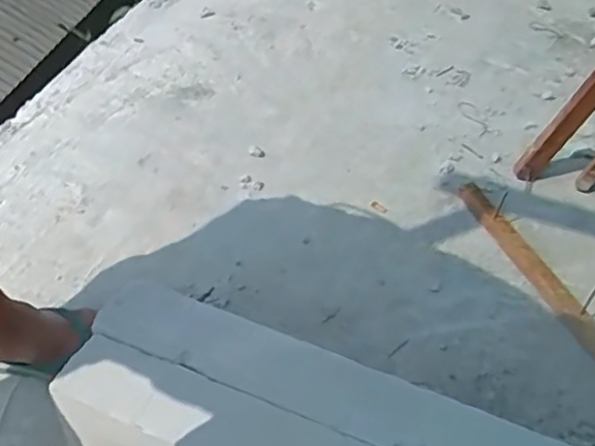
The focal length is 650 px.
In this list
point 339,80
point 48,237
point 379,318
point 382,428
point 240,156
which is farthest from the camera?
point 339,80

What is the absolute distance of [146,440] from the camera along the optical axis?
0.592 meters

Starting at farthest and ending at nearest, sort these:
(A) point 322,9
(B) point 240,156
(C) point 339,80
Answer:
1. (A) point 322,9
2. (C) point 339,80
3. (B) point 240,156

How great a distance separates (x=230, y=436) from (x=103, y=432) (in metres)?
0.133

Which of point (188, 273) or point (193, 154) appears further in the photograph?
point (193, 154)

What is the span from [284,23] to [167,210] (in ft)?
1.826

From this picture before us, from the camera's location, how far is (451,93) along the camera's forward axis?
1.239 m

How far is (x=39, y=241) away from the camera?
0.985m

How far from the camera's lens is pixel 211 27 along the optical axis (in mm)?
1400

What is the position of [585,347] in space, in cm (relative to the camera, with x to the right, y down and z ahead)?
(36.9, 15.9, 83.8)

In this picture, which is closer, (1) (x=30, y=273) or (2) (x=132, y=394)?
(2) (x=132, y=394)

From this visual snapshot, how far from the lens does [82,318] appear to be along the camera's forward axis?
84.9 centimetres

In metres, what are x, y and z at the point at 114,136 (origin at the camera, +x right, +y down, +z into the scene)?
(-0.328, -0.154, 1.158)

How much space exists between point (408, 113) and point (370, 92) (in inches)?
3.44

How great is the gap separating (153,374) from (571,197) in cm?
73.1

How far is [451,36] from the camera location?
1355 mm

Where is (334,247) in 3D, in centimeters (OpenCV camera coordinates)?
(5.5, 3.6, 96.9)

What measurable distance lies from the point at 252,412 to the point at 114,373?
13.9 centimetres

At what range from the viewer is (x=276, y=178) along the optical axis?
1.062m

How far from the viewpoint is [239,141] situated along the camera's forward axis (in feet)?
3.739

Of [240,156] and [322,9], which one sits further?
[322,9]

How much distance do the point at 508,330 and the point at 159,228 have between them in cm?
52.9

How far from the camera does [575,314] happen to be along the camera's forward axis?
2.847 feet
